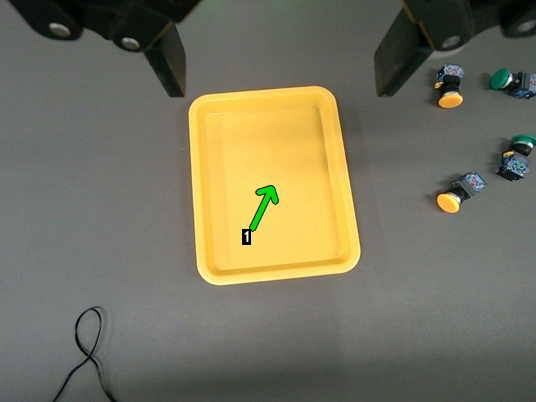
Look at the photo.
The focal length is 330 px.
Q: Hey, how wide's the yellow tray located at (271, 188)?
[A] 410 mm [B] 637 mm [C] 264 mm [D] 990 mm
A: C
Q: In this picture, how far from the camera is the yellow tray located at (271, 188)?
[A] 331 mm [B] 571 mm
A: B
